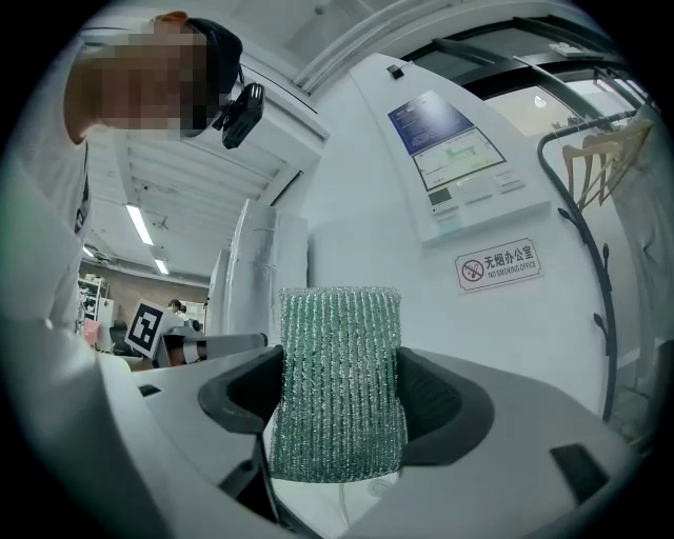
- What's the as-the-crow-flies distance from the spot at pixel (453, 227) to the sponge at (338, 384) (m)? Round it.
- About 0.52 metres apart.
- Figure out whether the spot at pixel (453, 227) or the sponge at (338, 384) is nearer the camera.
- The sponge at (338, 384), it seems.
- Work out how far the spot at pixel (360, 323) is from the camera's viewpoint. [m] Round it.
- About 0.09 metres from the camera.
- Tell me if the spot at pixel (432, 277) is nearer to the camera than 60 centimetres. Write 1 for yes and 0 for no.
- 1
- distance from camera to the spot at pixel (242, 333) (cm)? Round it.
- Maybe 52 centimetres.
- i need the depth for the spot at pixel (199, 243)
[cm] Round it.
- Approximately 241 centimetres.
